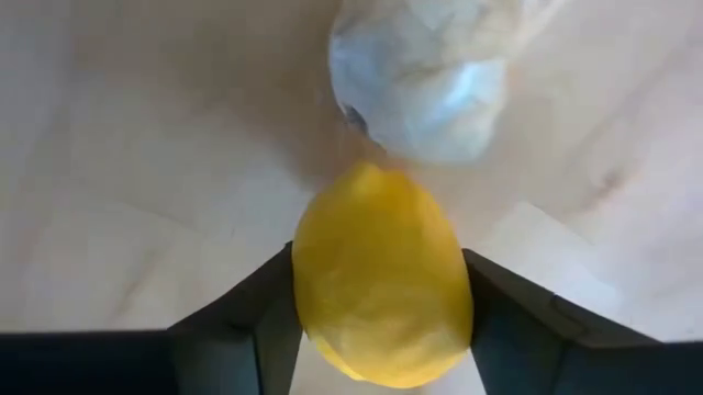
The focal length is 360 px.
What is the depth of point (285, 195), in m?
0.126
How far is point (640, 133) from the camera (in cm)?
12.4
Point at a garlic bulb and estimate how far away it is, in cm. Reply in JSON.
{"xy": [421, 49], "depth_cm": 8.4}
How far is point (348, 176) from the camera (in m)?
0.093
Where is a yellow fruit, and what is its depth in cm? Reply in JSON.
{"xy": [385, 303], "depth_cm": 8.0}
